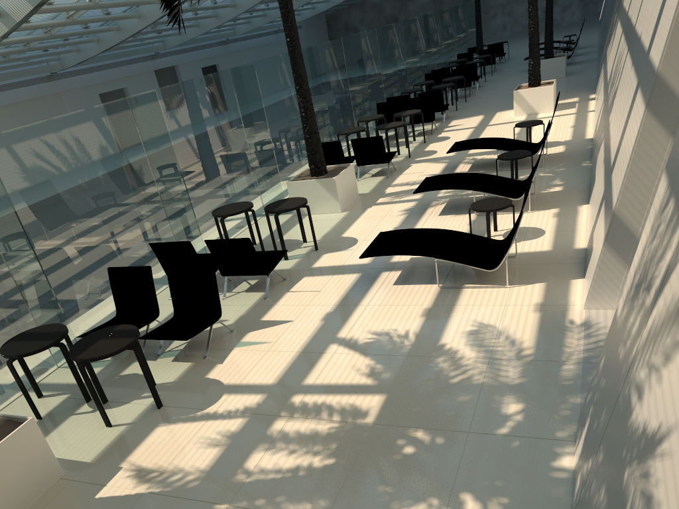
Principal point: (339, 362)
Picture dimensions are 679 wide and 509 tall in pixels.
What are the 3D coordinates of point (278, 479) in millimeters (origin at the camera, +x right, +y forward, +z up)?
(-484, 4615, -938)

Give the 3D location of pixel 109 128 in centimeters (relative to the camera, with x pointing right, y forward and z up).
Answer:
(-308, 773, 313)

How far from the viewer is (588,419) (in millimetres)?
3998

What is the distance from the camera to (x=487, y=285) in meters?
6.89

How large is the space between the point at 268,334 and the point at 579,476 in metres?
4.07

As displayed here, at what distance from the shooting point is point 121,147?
313 inches

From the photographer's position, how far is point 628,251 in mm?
5581

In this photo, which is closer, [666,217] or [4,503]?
[666,217]

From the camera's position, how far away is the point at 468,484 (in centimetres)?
420

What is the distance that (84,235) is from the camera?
7429 mm

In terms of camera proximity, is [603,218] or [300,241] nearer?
[603,218]

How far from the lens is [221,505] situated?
447 centimetres

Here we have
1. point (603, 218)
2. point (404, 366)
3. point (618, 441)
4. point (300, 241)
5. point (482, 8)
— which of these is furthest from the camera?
point (482, 8)

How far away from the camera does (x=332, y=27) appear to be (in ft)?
142

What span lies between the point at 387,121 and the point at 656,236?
47.0ft

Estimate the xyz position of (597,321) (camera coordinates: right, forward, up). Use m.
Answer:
(2.59, 5.79, 0.40)

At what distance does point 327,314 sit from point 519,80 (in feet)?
60.0

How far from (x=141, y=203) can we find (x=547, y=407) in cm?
639

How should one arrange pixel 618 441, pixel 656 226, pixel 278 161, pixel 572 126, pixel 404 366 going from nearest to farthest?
pixel 618 441
pixel 656 226
pixel 404 366
pixel 278 161
pixel 572 126

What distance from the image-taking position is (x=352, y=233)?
31.3 ft

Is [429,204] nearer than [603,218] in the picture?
No

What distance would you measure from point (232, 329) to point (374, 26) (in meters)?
43.1

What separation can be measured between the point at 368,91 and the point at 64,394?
1196cm
